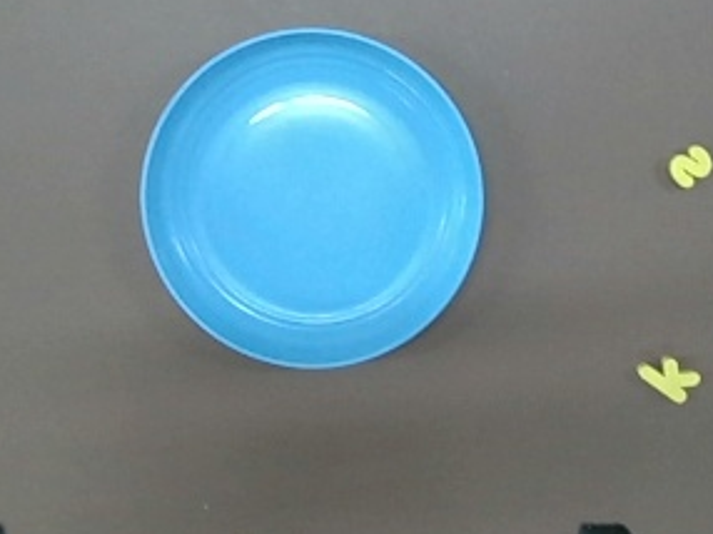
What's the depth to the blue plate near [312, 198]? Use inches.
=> 22.7 in
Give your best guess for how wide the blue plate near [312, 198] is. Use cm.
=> 19.9 cm
